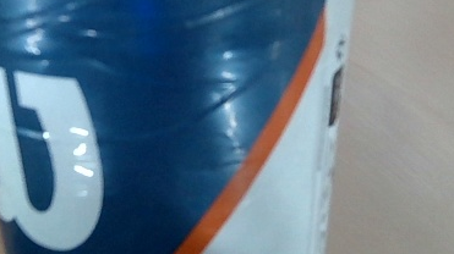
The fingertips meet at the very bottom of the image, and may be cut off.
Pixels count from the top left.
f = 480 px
How far is the can at (153,153) displaced sideways from the gripper fingers, in metres?
left by 0.003 m

How much up-down offset separates the can at (153,153) from the TCP's approach line in the tool frame, in metres?
up by 0.052 m

